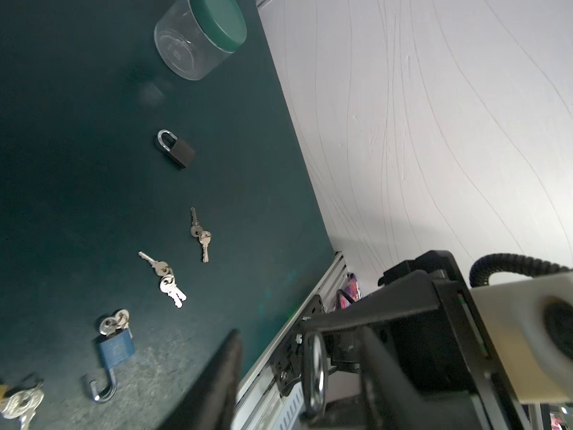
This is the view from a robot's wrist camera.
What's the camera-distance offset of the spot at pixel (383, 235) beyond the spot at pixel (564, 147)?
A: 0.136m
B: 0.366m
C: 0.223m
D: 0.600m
C
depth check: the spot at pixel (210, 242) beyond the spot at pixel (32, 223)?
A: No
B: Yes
B
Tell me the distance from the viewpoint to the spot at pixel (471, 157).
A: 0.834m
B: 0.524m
B
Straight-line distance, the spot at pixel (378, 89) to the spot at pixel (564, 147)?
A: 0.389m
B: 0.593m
A
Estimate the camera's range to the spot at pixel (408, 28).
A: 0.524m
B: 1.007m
A
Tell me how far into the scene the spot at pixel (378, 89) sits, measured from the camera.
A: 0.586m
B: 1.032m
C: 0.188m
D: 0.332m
A
